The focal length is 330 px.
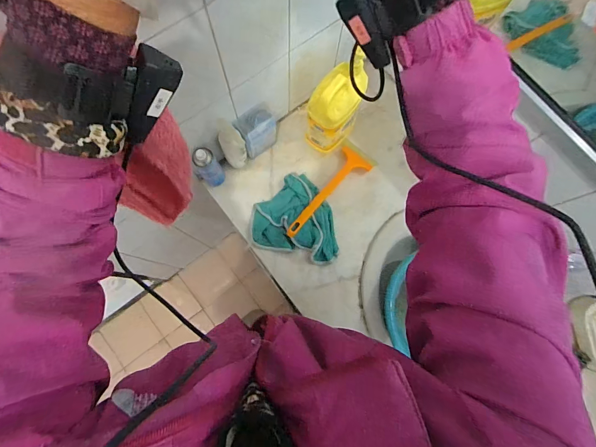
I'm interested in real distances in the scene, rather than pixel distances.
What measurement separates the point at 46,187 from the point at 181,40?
374 mm

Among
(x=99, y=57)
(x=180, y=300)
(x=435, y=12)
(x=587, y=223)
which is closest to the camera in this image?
(x=99, y=57)

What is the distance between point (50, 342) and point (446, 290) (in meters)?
0.281

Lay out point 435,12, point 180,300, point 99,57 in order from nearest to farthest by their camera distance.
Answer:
point 99,57, point 435,12, point 180,300

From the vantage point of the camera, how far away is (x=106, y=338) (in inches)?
54.19

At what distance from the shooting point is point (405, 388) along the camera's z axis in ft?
0.635

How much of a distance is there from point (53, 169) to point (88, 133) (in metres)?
0.033

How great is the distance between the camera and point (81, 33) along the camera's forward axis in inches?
7.31

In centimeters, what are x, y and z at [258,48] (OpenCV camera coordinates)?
(-7.3, -32.7, 62.1)

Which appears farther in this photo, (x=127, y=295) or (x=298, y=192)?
(x=127, y=295)

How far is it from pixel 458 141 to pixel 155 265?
1254 mm

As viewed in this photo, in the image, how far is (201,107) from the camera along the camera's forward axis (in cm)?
65.4

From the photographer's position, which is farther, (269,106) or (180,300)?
(180,300)

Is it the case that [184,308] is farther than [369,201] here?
Yes

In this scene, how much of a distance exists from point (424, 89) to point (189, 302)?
1361 mm

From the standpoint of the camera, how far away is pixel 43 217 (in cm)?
22.5

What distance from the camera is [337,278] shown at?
815 millimetres

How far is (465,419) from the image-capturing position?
18.1cm

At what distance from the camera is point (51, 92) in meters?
0.197

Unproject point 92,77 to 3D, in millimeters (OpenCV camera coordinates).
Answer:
(-123, -88, 199)

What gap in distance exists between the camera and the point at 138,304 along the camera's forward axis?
144.3 centimetres

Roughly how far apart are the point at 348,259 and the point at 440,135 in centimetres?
56.3

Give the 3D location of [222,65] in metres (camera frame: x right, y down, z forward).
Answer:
(-0.134, -0.279, 0.586)
